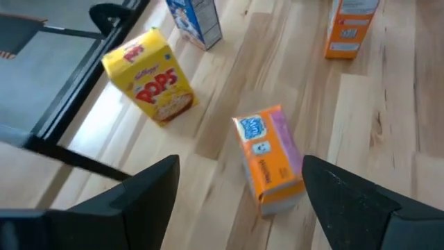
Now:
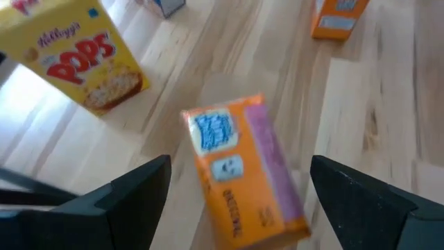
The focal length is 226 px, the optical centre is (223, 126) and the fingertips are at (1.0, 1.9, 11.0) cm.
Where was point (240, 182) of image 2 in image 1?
[268, 155]
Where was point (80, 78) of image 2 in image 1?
[154, 99]
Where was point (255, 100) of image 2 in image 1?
[277, 107]
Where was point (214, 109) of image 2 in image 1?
[250, 115]
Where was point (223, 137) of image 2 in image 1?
[257, 131]
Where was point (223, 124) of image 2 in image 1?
[257, 124]
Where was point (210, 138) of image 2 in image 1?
[250, 132]
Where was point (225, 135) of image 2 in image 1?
[258, 130]
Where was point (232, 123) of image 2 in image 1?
[263, 123]
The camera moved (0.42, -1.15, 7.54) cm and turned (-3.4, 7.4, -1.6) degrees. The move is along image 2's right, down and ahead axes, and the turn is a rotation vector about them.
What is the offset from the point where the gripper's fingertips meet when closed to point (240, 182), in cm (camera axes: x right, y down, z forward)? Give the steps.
Match in image 1: (268, 155)
Lens distortion: small
Without the rotation = (268, 155) rotated by (3.4, -7.4, 1.6) degrees = (237, 142)
Parallax in y = 142 - 182 = -40 px
Pixels from centre = 142 - 126 = 16 px
Depth = (focal length * move down - pixels from centre * move ahead) / parallax = (226 * (-1.15) - 16 * 7.54) / (-40) = (-259.9 - 120.64) / (-40) = -380.54 / (-40) = 9.5 cm
Right of the camera = (x - centre x) * depth / focal length = (240 - 223) * 9.5 / 226 = 0.7 cm
Down from the camera = (y - centre y) * depth / focal length = (182 - 126) * 9.5 / 226 = 2.4 cm
Offset = (right, down, depth) - fingertips = (0.7, 2.4, 9.5) - (1.0, 1.9, 11.0) = (-0.3, 0.5, -1.5) cm
Is that point where the fingertips would close? yes
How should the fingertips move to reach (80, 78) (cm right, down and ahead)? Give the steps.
Match in image 1: (154, 99)
Lens distortion: small
Without the rotation = (154, 99) rotated by (3.4, -7.4, 1.6) degrees = (121, 81)
Parallax in x = 121 - 80 = 41 px
Pixels from centre = 121 - 223 = -102 px
Depth = (focal length * move right - pixels from centre * move ahead) / parallax = (226 * 0.42 - (-102) * 7.54) / 41 = (94.92 - (-769.08)) / 41 = 864 / 41 = 21.1 cm
Right of the camera: about -13.5 cm
Down from the camera: about -4.6 cm
Offset = (right, down, depth) - fingertips = (-13.5, -4.6, 21.1) - (1.0, 1.9, 11.0) = (-14.5, -6.5, 10.1) cm
Is that point where the fingertips would close? no
